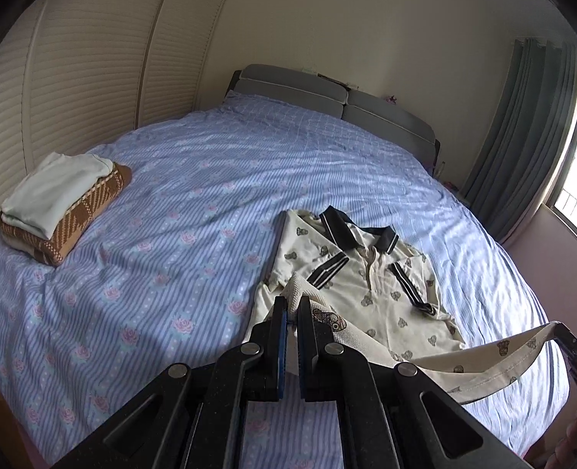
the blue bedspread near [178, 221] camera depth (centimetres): 35.6
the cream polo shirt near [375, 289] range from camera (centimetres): 35.3
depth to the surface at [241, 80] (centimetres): 162.3
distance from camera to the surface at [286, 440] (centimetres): 16.1
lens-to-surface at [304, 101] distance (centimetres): 162.8
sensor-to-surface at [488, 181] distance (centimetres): 159.2
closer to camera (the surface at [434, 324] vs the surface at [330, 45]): surface at [434, 324]
